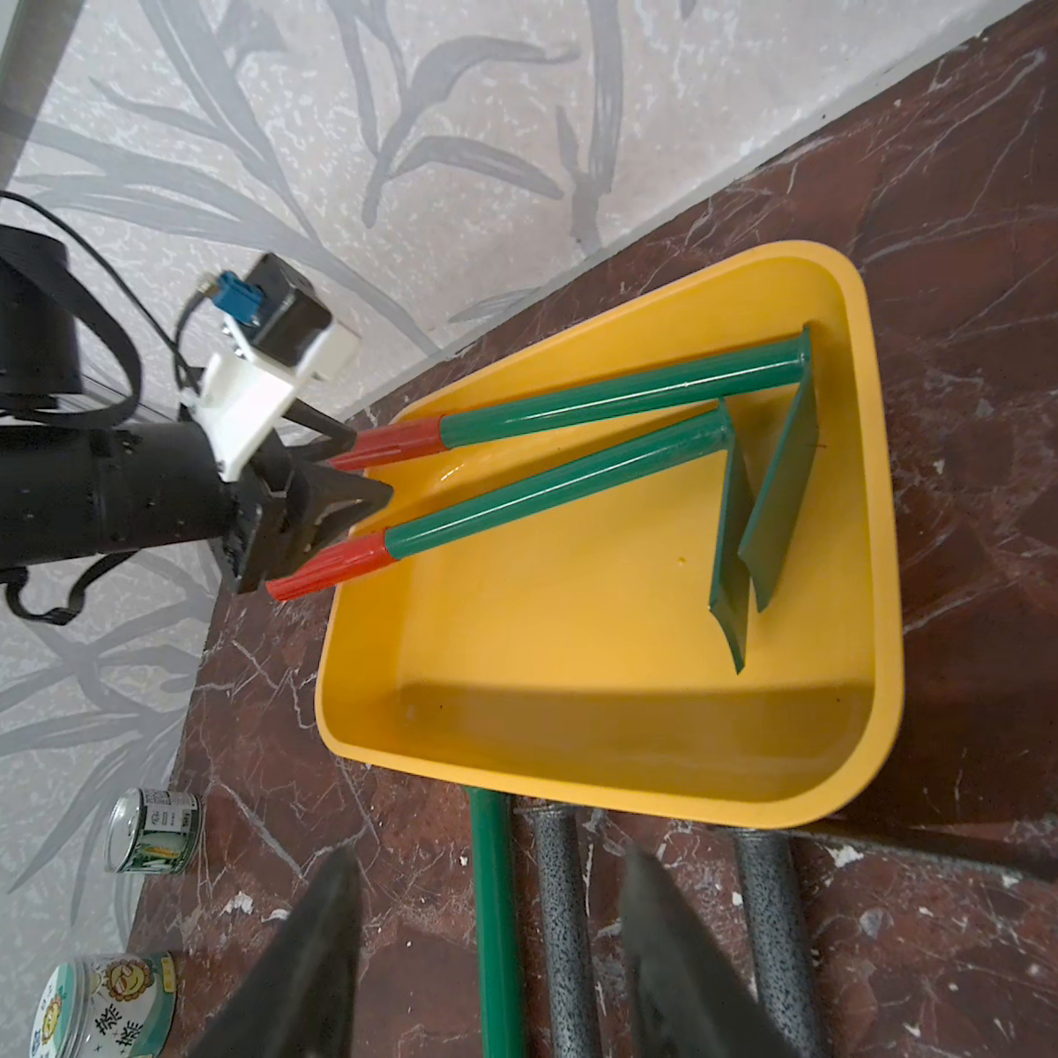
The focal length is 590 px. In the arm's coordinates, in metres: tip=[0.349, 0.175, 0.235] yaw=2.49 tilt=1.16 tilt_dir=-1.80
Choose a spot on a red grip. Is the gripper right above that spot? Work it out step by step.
Red grip: pixel (355, 556)
Spot straight below the gripper: (874, 894)
Gap right in the picture: about -0.248 m
Gap up in the picture: about 0.191 m
Picture right, in the arm's axes = (cos(yaw), sin(yaw)) = (cos(2.49), sin(2.49)) = (-0.795, 0.606)
Picture up, in the arm's axes = (-sin(yaw), cos(yaw)) = (-0.606, -0.795)
Move = gap right * picture right + gap up * picture up = -0.248 * (-0.795, 0.606) + 0.191 * (-0.606, -0.795) = (0.081, -0.302) m
Goal = tip + move = (0.349, 0.175) + (0.081, -0.302) = (0.430, -0.127) m
Length of the move = sqrt(0.081^2 + (-0.302)^2) = 0.313 m
Lined up (within 0.02 m)? 0.313 >= 0.02, so no
